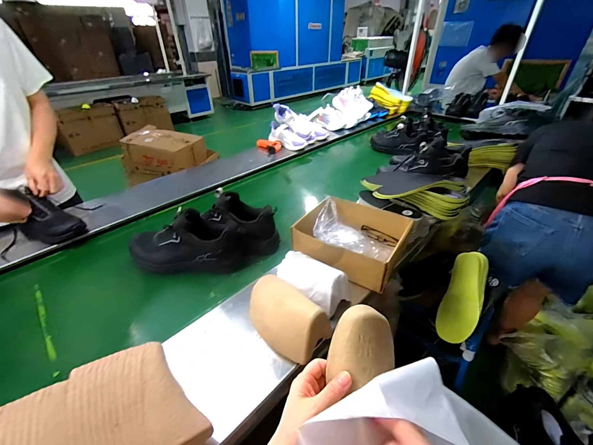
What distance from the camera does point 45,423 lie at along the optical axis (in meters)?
0.364

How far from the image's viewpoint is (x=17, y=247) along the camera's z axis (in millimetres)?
846

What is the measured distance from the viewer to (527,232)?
82.0 cm

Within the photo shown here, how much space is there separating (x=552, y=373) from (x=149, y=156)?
2279 millimetres

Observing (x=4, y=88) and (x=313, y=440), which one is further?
(x=4, y=88)

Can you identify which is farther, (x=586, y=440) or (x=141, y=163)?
(x=141, y=163)

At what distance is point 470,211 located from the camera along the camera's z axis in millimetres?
1516

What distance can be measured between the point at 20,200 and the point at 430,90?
2.368 m

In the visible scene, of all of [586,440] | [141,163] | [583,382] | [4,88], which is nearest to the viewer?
[4,88]

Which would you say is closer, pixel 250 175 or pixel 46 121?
pixel 46 121

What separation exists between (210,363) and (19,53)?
1.049m

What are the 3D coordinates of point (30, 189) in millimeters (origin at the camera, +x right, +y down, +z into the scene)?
(-811, -102, 831)

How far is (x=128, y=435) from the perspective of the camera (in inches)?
13.99

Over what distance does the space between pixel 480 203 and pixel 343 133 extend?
4.201 ft

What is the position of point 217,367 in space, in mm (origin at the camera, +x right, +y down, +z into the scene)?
(-163, 297, 558)

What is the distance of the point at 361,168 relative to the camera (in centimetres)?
181.6

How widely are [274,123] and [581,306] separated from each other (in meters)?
1.718

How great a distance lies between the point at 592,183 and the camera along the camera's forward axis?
757mm

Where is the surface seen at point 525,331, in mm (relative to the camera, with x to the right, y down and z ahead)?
(969, 460, 1152)

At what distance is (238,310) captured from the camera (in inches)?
24.73

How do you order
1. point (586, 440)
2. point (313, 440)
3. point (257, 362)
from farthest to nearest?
point (586, 440) > point (257, 362) > point (313, 440)

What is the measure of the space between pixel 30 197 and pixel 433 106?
7.897ft

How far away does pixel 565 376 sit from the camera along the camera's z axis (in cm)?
98.8
